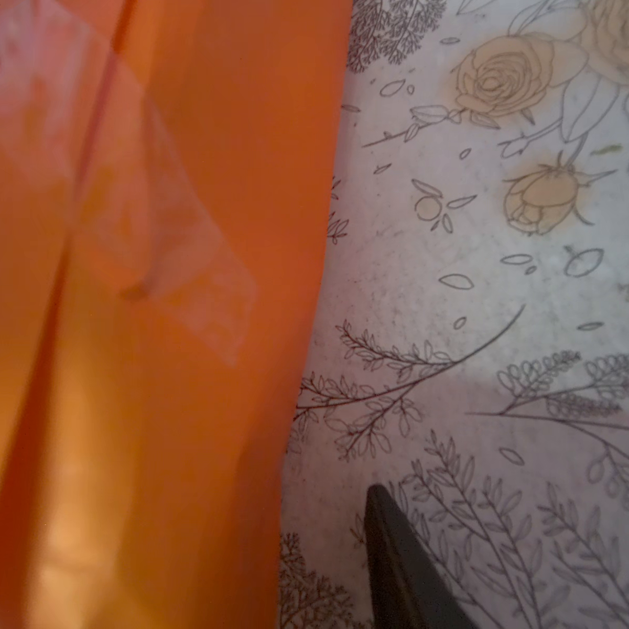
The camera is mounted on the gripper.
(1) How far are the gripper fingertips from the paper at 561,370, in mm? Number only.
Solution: 74
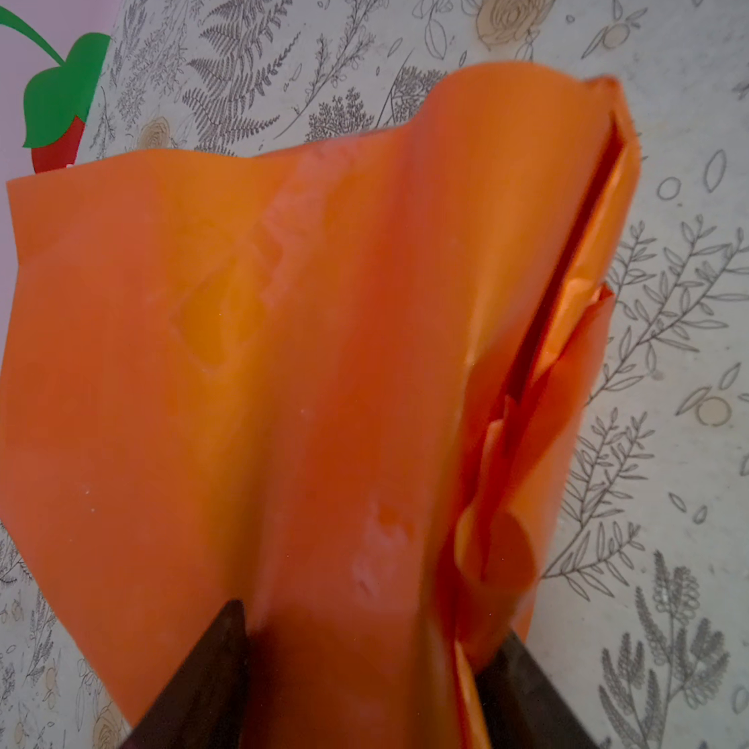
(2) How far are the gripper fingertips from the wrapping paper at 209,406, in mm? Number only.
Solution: 59
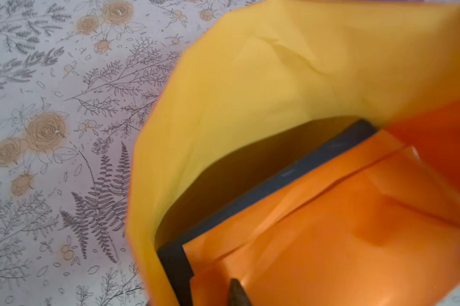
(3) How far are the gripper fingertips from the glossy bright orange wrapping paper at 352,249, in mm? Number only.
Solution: 64
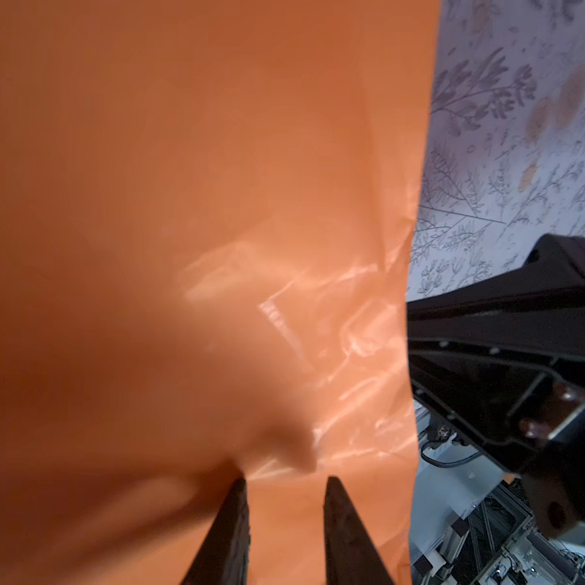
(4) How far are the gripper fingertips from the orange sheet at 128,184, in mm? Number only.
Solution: 85
